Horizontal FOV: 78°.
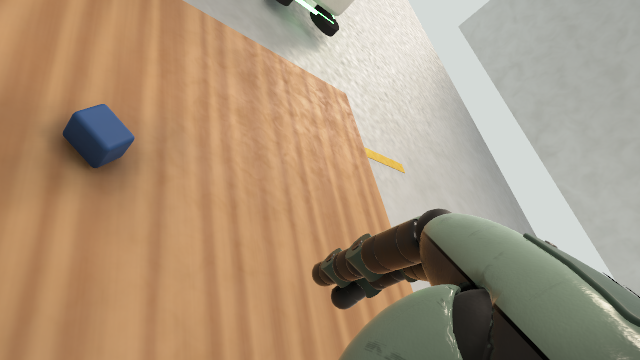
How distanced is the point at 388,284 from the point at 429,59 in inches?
228.42

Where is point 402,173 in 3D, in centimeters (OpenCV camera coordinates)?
(58.5, -4.6, 279.9)

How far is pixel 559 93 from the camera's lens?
7981 mm

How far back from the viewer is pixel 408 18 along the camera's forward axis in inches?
236.51

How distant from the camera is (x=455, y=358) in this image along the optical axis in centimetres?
6.8

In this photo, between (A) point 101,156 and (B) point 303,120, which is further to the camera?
(B) point 303,120

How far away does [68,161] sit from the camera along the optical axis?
395 millimetres

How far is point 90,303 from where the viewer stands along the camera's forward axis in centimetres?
34.3

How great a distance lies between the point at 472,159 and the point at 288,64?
3.885 m

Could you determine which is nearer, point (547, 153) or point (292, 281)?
point (292, 281)

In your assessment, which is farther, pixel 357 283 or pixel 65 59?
pixel 65 59

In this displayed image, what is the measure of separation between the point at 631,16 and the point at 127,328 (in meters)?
9.784

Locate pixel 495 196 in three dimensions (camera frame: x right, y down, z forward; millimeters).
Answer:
(1858, 175, 4181)

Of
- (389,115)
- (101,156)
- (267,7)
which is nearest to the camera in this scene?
(101,156)

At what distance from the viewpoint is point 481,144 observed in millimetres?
4996

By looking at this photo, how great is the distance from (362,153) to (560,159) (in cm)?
822.2

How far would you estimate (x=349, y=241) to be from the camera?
658 mm

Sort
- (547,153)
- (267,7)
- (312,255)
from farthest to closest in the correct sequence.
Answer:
(547,153) > (267,7) > (312,255)

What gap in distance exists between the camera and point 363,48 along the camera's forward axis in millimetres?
3680

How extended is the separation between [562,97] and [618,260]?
327.0 cm

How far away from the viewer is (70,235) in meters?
0.361

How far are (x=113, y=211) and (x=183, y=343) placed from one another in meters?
0.149

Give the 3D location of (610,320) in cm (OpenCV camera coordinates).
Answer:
(4.1, 2.0, 5.6)
